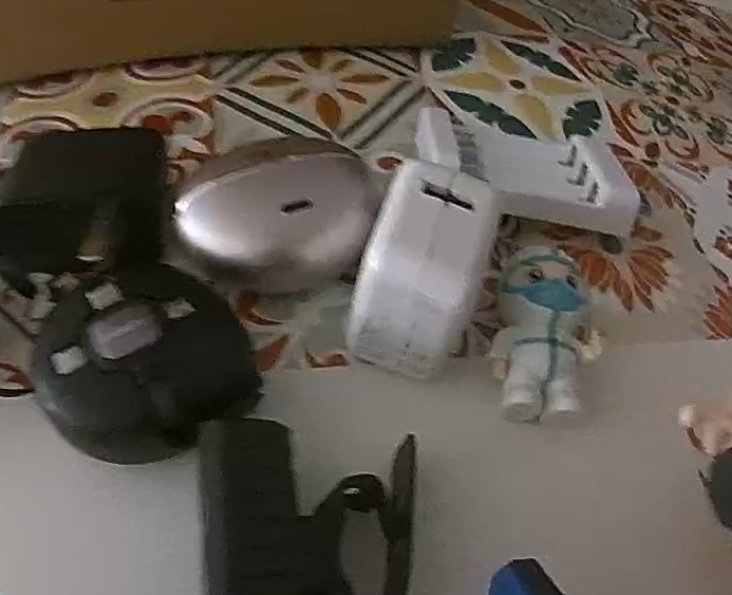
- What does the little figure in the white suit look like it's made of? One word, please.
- Plastic
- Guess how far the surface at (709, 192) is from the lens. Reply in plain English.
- Somewhere near 25.8 centimeters.
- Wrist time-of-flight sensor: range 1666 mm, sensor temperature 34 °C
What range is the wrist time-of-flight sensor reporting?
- The wrist time-of-flight sensor is reporting a range of 1666 mm.
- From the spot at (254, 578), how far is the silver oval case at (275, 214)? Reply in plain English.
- That's roughly 9.8 centimeters.
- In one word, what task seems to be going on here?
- Sorting
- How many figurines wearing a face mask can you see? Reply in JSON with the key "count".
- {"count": 1}
